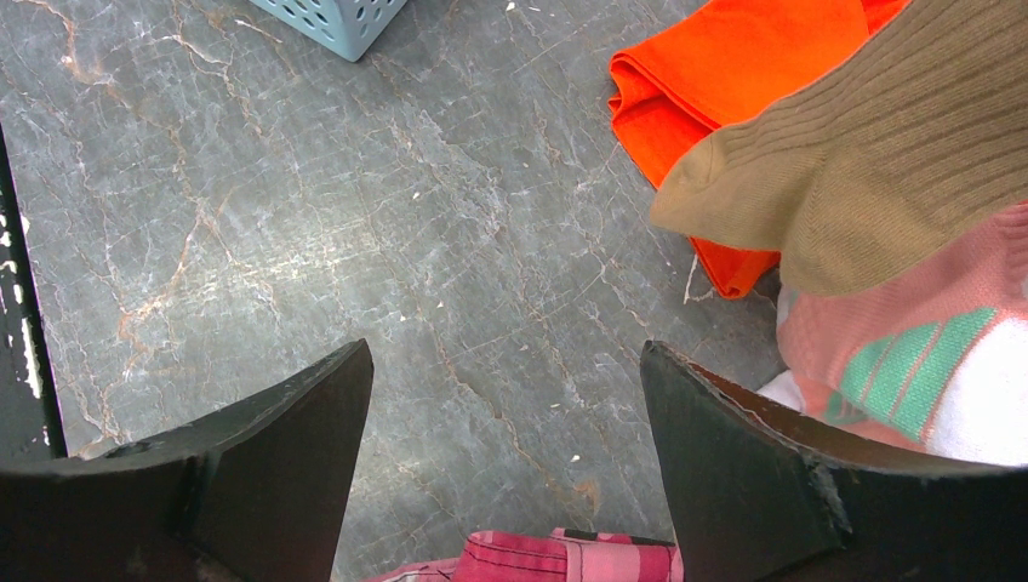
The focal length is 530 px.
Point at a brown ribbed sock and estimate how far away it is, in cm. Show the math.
Position in the image: (879, 160)
Endpoints: (819, 80), (933, 252)
Apparent span = √((933 − 819)² + (252 − 80)²) = 206 px
Real span ≈ 6.6 cm
Distance = focal length × real span / apparent span = 530 × 6.6 / 206 = 17.0 cm
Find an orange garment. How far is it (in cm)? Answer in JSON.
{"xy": [750, 49], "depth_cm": 35.1}
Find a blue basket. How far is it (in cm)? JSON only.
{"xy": [344, 23], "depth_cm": 30.6}
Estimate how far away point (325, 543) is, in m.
0.112
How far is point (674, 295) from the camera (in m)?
0.341
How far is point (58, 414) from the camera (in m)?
0.286
